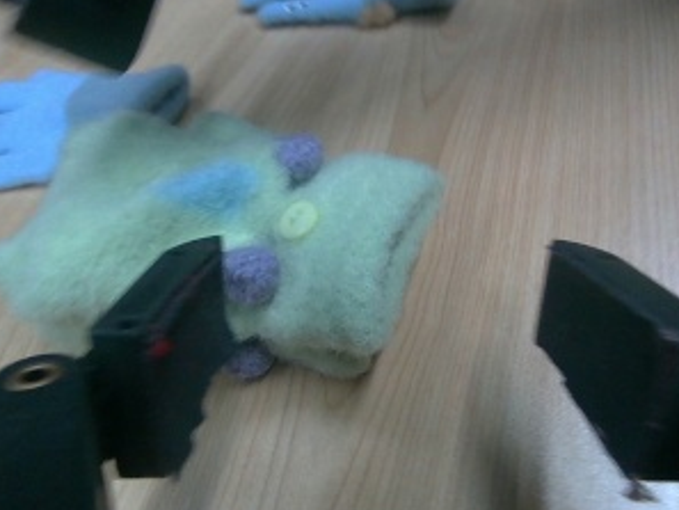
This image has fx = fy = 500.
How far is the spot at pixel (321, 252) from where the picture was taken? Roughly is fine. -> 12 cm
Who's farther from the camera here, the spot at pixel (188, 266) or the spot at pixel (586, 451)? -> the spot at pixel (586, 451)
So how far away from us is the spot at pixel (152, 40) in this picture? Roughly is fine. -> 29 cm
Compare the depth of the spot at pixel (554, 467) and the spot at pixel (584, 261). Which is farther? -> the spot at pixel (554, 467)
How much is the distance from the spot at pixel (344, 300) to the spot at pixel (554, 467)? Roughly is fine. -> 6 cm
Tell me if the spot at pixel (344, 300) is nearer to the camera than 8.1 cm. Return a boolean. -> false
